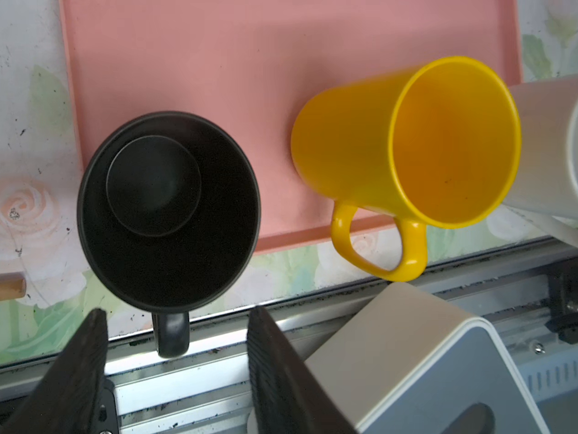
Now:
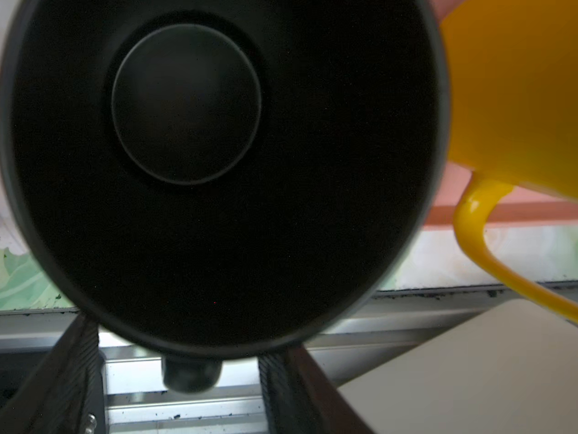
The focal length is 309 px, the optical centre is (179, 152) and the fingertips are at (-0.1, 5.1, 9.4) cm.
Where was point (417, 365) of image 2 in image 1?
[341, 342]
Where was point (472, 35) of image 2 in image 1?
[315, 119]
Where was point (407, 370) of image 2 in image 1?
[335, 347]
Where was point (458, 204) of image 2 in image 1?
[331, 222]
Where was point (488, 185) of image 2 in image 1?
[344, 208]
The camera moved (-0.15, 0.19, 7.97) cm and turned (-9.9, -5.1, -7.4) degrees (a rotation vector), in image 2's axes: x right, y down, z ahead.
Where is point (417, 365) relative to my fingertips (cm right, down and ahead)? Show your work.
Same point in image 1: (341, 342)
Lens distortion: small
With the camera's turn undone = (341, 342) rotated by (9.9, 5.1, 7.4) degrees = (339, 301)
Disparity in x = 339 - 417 = -78 px
Pixels from centre = 339 - 179 = 160 px
Depth = (focal length * move right - pixels from centre * move ahead) / disparity = (309 * (-0.15) - 160 * 7.97) / (-78) = (-46.35 - 1275.2) / (-78) = -1321.55 / (-78) = 16.9 cm
Right of the camera ~ 13.1 cm
Down from the camera ~ 11.0 cm
Offset = (right, down, depth) - fingertips = (13.1, 11.0, 16.9) - (-0.1, 5.1, 9.4) = (13.2, 5.9, 7.5) cm
Between the fingers? no
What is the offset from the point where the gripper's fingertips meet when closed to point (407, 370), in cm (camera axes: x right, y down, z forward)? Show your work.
Same point in image 1: (335, 347)
Lens distortion: small
With the camera's turn undone = (335, 347) rotated by (9.9, 5.1, 7.4) degrees = (332, 304)
Disparity in x = 332 - 407 = -75 px
Pixels from centre = 332 - 179 = 153 px
Depth = (focal length * move right - pixels from centre * move ahead) / disparity = (309 * (-0.15) - 153 * 7.97) / (-75) = (-46.35 - 1219.41) / (-75) = -1265.76 / (-75) = 16.9 cm
Right of the camera ~ 12.6 cm
Down from the camera ~ 11.2 cm
Offset = (right, down, depth) - fingertips = (12.6, 11.2, 16.9) - (-0.1, 5.1, 9.4) = (12.7, 6.1, 7.5) cm
Between the fingers? no
